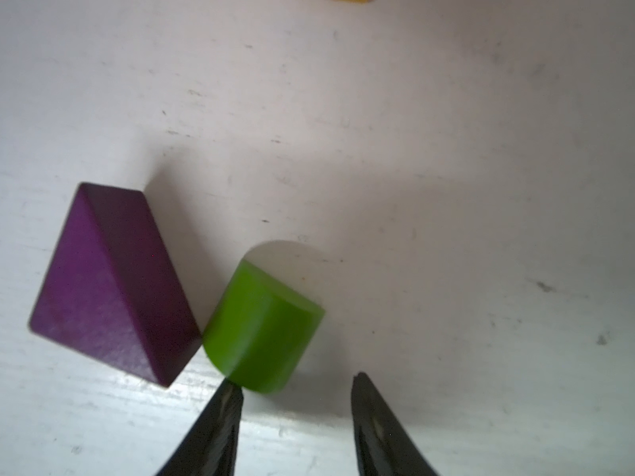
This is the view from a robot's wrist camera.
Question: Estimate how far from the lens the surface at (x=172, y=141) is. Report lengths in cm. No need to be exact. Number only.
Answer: 9

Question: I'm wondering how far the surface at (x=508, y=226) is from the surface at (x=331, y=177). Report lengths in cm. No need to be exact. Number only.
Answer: 7

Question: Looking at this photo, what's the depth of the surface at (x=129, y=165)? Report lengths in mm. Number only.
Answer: 90

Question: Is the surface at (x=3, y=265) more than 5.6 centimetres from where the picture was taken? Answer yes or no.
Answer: Yes.

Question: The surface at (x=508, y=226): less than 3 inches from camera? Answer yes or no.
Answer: No.

